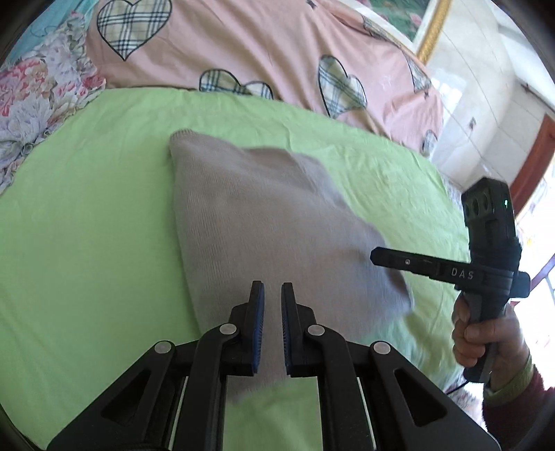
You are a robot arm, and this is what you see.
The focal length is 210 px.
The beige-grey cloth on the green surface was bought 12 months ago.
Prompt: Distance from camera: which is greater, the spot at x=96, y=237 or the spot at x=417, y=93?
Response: The spot at x=417, y=93

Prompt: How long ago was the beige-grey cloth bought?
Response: 12 months ago

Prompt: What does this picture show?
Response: A beige-grey piece of fabric lies on a light green surface in front of black gripper prongs, with a hand holding a black device on the right.

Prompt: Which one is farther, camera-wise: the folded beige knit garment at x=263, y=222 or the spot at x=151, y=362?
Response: The folded beige knit garment at x=263, y=222

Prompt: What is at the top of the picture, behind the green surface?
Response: Pink fabric with plaid heart shapes on it.

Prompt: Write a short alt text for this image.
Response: Black gripper prongs reaching toward a piece of cloth on a green surface.

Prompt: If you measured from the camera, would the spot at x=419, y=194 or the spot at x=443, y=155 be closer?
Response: The spot at x=419, y=194

